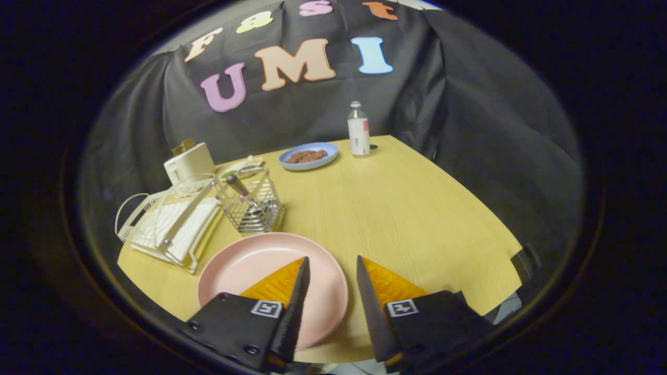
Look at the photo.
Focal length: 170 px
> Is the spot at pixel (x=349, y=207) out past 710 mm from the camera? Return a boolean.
False
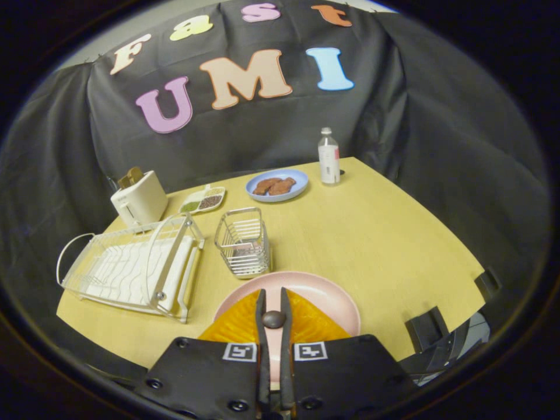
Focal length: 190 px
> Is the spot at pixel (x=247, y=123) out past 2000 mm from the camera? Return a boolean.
False
